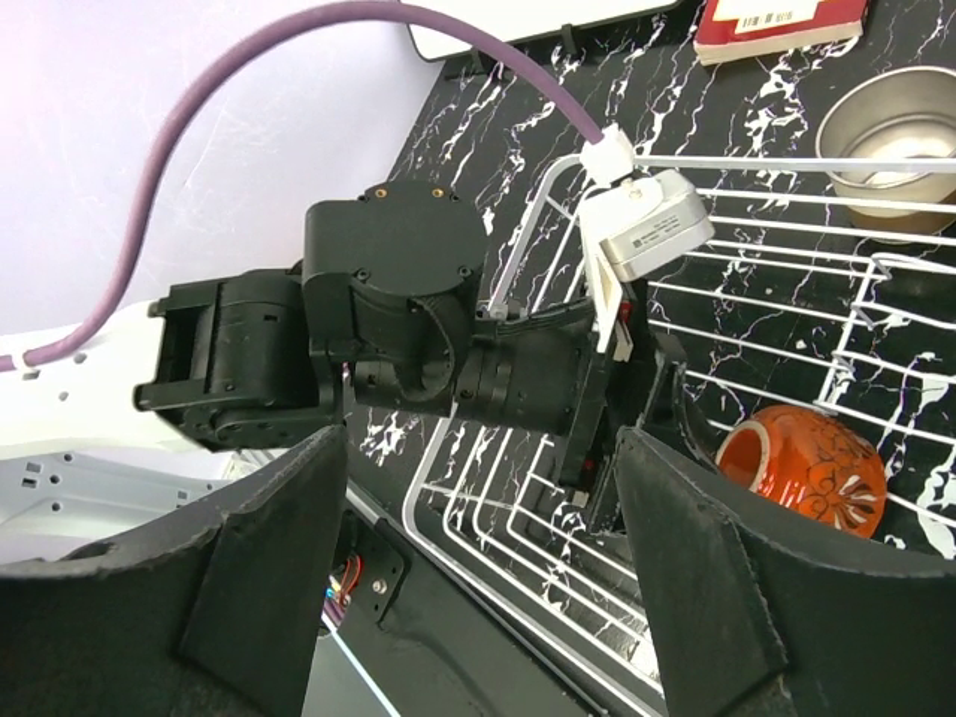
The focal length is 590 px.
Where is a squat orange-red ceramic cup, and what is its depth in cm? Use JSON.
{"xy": [792, 454], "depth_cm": 28.6}
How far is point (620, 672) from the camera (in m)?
0.411
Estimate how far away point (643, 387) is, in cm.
24.8
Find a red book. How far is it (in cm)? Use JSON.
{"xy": [738, 29], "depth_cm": 49.5}
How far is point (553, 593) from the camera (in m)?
0.462
